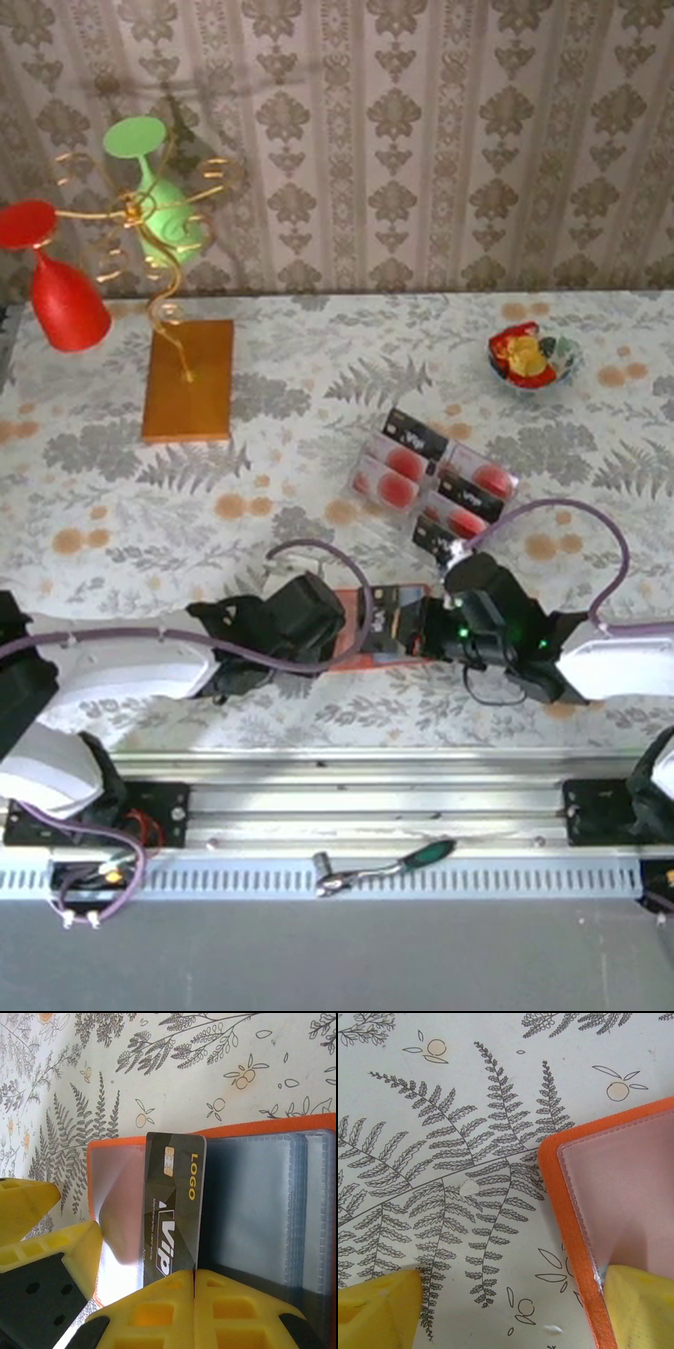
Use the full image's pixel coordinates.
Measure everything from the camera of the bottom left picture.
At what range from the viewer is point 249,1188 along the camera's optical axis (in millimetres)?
80

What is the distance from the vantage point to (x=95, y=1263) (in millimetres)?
157

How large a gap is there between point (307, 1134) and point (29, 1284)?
126 mm

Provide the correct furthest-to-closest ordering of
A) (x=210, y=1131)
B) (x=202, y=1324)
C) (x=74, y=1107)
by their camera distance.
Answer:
(x=74, y=1107) → (x=210, y=1131) → (x=202, y=1324)

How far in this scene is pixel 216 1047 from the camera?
11.5 centimetres

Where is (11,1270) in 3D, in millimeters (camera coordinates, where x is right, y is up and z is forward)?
(-68, -39, 123)

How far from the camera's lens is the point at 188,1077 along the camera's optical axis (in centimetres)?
12.6

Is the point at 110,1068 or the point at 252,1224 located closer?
the point at 252,1224

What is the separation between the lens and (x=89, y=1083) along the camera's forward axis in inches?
7.64

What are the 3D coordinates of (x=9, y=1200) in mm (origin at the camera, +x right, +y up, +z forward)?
(-108, -13, 195)

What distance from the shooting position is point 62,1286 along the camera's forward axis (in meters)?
0.136

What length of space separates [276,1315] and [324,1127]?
50 mm

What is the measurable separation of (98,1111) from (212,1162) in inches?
4.64

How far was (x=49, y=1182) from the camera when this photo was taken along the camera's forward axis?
21.5 cm

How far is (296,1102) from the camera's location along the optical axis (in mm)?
90

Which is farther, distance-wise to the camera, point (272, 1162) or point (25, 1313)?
point (25, 1313)

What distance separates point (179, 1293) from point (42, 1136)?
0.223 metres
